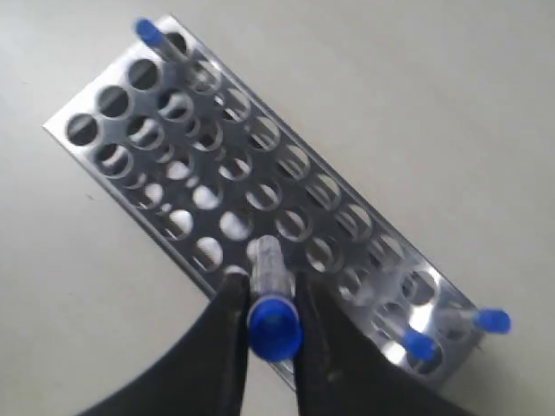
**Question:** Tell me the distance between the camera and the surface at (534,29). Answer in centimeters. Answer in JSON.
**Answer:** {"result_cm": 38.7}

**Question:** Seen from the camera, which is farther off, the surface at (214,21) or the surface at (174,199)? Answer in JSON.
**Answer:** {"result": "surface at (214,21)"}

**Question:** Using depth, how far is the surface at (534,29) from the surface at (144,285) (centimeters)? Answer in JSON.
**Answer:** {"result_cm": 39.8}

**Question:** What's nearer the camera in this picture, the surface at (511,137) or the surface at (260,123)? Answer in JSON.
**Answer:** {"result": "surface at (260,123)"}

**Question:** what's the real distance the surface at (214,21) to the surface at (174,199)
Answer in centimeters. Answer in JSON.
**Answer:** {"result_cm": 18.8}

**Question:** Guess how far the surface at (344,241) is from the lens. Answer in centimeters. Answer in JSON.
**Answer:** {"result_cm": 27.0}

**Question:** Tell me how far into the scene the surface at (144,285) sits, measured from the camera. Answer in centimeters. Answer in JSON.
**Answer:** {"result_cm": 34.4}

